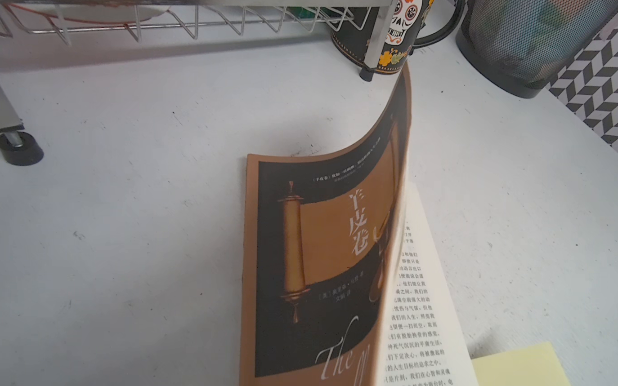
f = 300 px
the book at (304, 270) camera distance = 186 mm
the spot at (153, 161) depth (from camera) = 222 mm
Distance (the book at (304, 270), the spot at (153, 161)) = 126 mm
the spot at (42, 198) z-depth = 188 mm
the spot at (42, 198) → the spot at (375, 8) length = 315 mm
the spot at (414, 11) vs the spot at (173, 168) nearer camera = the spot at (173, 168)
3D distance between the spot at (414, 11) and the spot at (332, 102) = 125 mm
